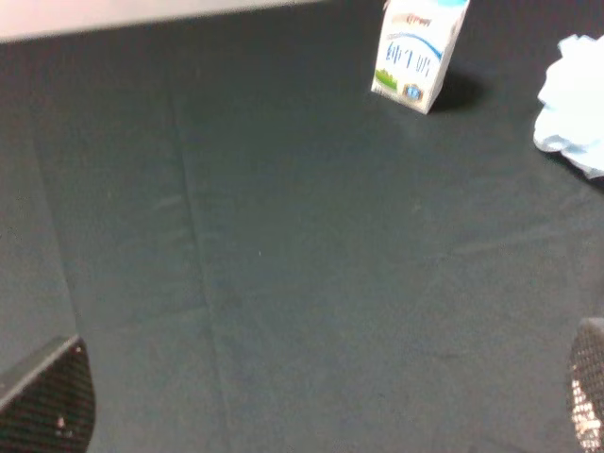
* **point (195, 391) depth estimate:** 435 mm.
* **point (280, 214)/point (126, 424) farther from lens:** Point (280, 214).
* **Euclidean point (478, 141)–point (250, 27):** 277 mm.
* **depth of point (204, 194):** 526 mm.
